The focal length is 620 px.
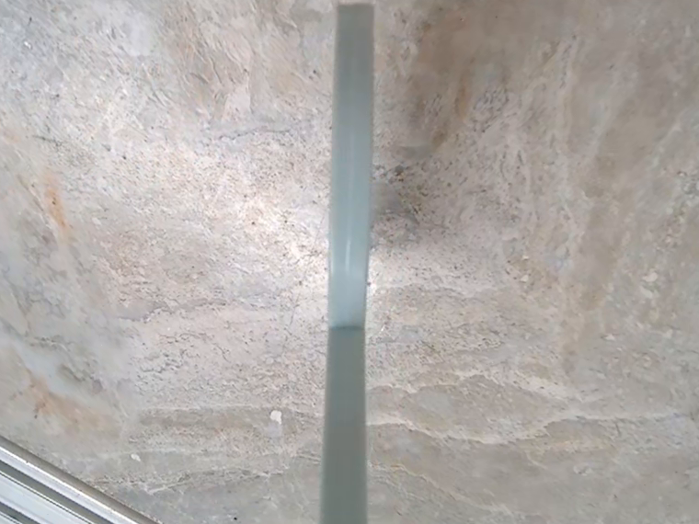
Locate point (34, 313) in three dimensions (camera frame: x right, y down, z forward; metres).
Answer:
(-0.146, 0.022, 0.278)

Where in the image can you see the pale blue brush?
[351,263]

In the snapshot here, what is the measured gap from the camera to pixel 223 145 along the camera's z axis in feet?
0.766

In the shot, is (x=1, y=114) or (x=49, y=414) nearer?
(x=1, y=114)

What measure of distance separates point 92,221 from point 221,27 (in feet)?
0.312

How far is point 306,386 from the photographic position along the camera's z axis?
0.895 feet

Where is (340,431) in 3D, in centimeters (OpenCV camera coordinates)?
(-0.2, 2.6, 9.9)

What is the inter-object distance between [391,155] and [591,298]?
9.1 centimetres

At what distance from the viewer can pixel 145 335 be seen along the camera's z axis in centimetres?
27.4

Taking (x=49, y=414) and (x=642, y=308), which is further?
(x=49, y=414)

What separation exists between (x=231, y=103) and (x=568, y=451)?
193 mm

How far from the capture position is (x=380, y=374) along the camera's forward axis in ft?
0.869

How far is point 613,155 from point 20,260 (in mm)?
242

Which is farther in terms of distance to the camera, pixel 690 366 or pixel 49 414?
pixel 49 414

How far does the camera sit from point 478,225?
232mm

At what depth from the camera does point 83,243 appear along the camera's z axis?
0.259m

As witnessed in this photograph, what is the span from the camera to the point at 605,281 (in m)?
0.234

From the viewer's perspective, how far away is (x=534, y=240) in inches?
9.10
